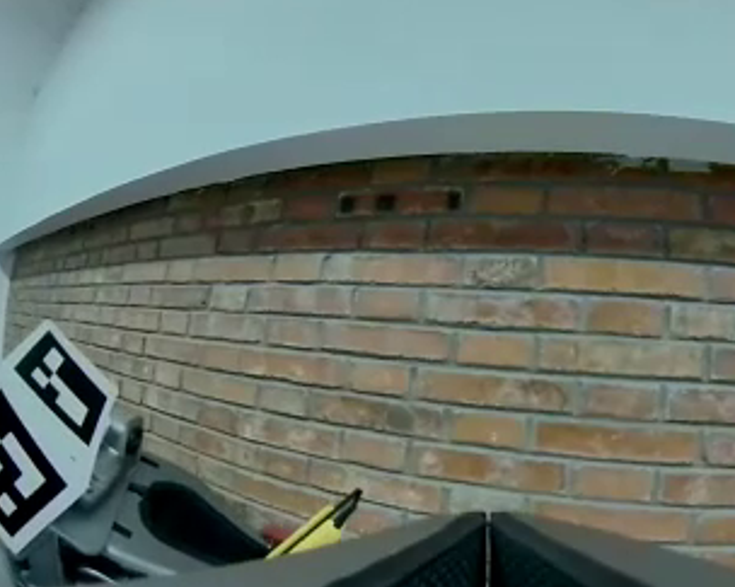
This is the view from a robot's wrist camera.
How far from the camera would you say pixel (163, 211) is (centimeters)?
94 centimeters
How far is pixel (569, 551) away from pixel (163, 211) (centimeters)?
108 centimeters
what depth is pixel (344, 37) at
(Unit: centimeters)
56 centimeters
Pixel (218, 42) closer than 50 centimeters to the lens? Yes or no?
no
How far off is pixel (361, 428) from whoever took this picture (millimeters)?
560 millimeters
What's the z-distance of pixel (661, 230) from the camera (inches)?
15 inches
